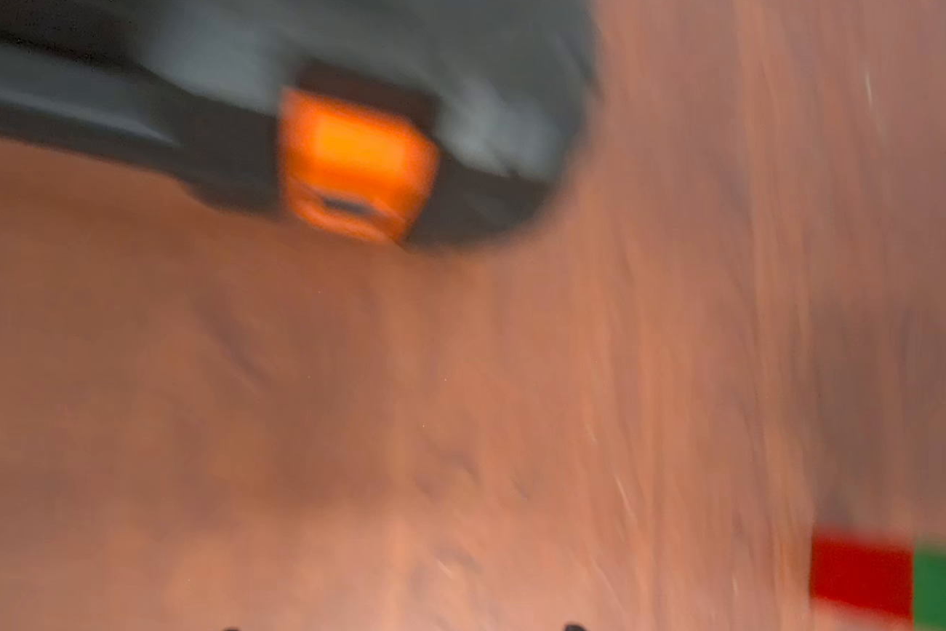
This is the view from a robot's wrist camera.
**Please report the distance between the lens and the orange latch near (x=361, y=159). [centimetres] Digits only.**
14.2

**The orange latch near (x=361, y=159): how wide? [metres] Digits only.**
0.046

